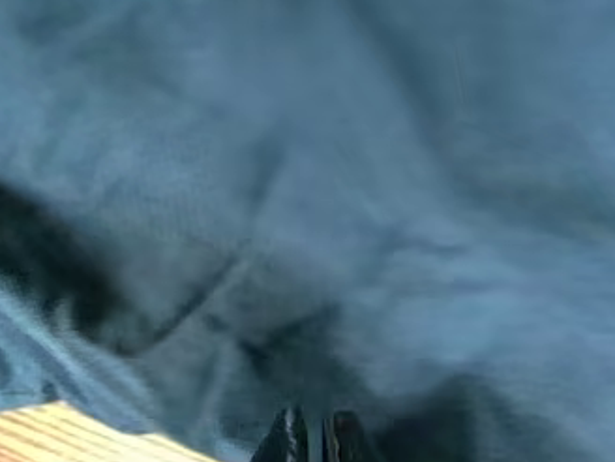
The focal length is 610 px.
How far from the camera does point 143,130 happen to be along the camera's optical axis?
5.39 inches

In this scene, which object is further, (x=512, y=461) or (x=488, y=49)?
(x=512, y=461)

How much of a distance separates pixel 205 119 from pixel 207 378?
60 mm

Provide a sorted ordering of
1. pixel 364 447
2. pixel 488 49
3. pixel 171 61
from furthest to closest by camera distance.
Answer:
pixel 171 61
pixel 488 49
pixel 364 447

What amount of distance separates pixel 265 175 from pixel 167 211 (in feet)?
0.091

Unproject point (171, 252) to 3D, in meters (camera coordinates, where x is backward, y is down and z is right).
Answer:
(-0.147, 0.005, -0.032)

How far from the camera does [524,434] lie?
0.131 meters

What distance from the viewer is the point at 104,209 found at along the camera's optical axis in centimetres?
15.0

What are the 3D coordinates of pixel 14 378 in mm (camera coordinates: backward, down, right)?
(-194, 46, -92)

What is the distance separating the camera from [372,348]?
5.35 inches

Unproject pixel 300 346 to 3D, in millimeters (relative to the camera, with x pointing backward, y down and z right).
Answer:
(-141, 26, -1)

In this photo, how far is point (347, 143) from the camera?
121 mm

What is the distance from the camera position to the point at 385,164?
12.0 centimetres

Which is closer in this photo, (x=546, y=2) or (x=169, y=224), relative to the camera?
(x=546, y=2)

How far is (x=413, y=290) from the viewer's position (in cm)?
12.8

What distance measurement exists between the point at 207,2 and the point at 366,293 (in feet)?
0.223

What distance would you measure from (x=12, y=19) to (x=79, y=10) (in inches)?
0.72

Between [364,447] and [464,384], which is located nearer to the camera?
[364,447]

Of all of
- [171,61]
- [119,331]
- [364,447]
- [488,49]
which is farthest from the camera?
[119,331]

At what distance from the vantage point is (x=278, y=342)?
0.142m

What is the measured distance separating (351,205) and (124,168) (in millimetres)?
55

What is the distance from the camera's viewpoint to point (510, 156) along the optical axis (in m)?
0.111

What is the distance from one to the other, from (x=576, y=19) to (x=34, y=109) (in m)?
0.119
